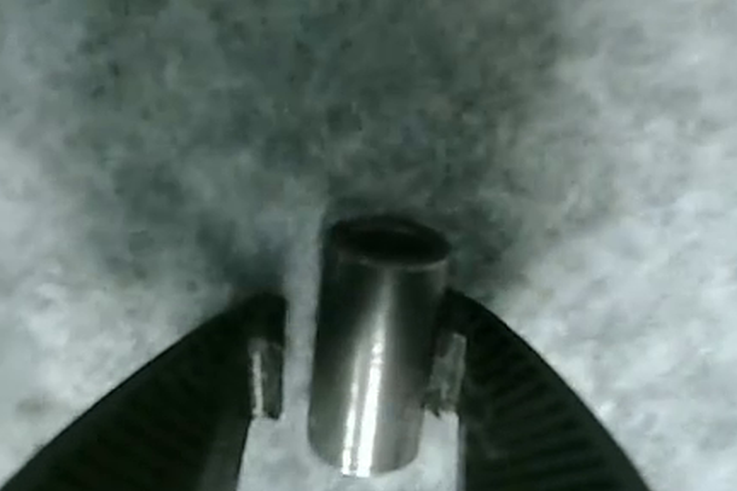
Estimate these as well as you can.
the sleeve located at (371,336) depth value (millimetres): 102
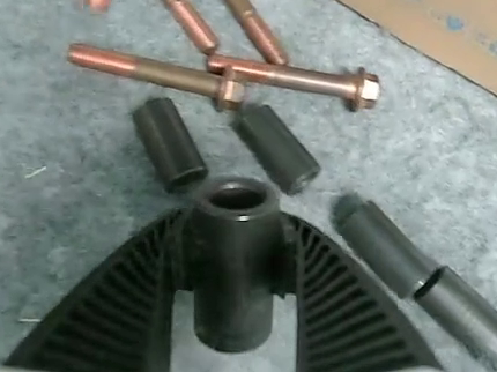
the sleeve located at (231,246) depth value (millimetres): 106
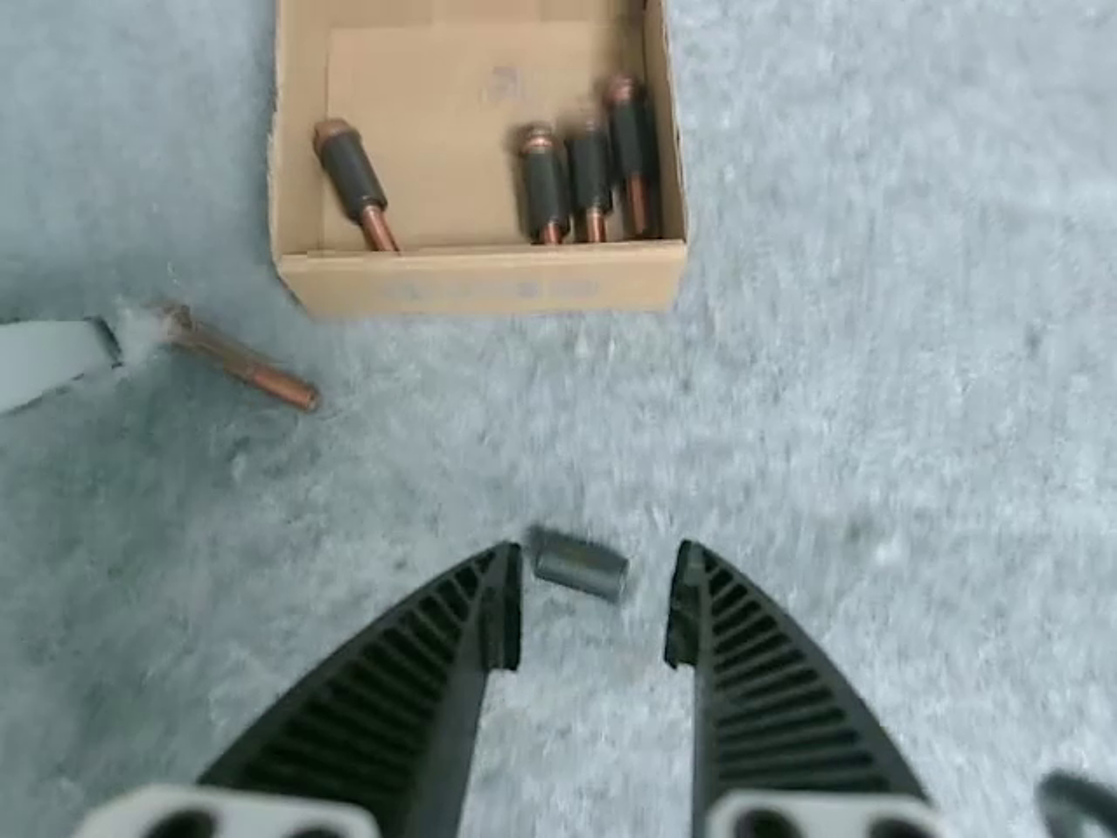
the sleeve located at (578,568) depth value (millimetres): 297
